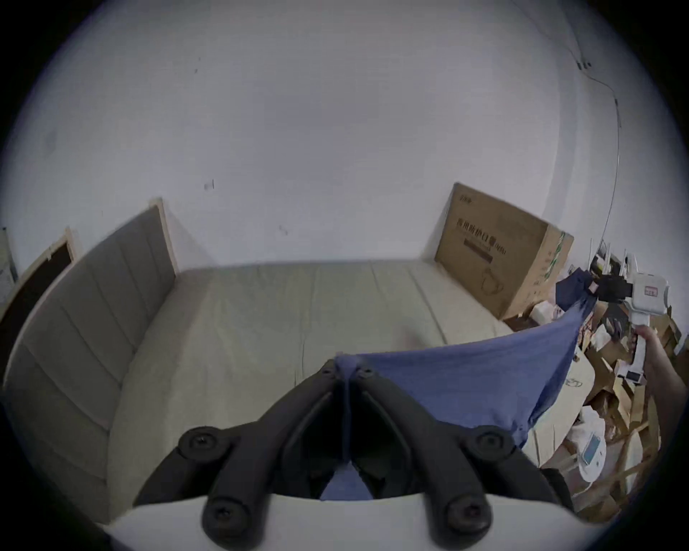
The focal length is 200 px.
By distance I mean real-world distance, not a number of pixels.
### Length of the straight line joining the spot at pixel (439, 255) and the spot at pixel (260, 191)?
approximately 108.2 centimeters

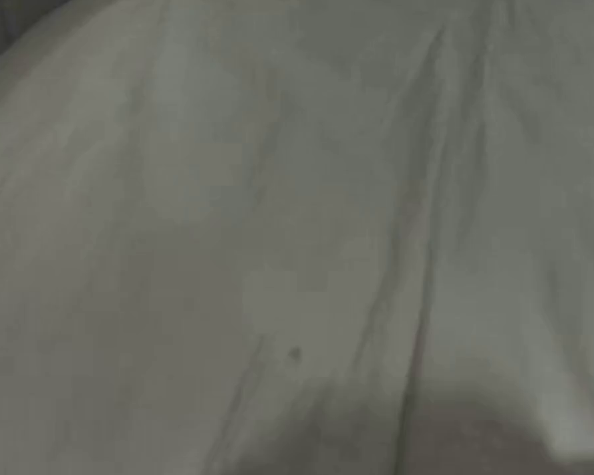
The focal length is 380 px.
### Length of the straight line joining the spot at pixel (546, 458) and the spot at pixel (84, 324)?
approximately 15.3 centimeters

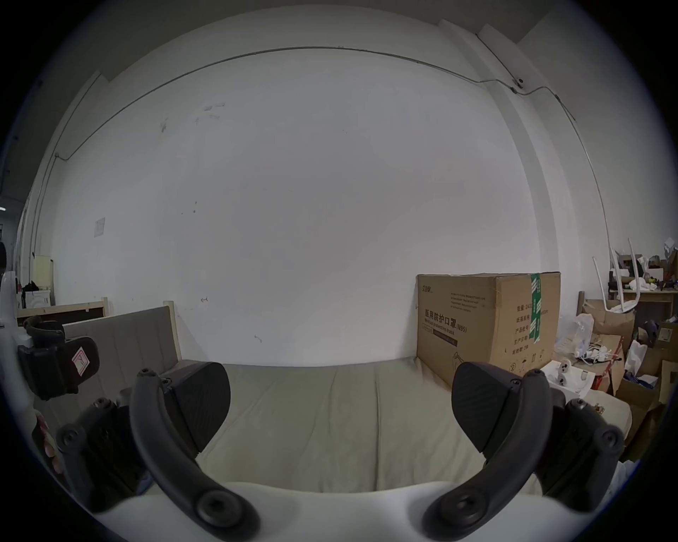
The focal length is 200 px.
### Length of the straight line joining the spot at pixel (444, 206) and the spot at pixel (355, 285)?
approximately 77.4 centimeters

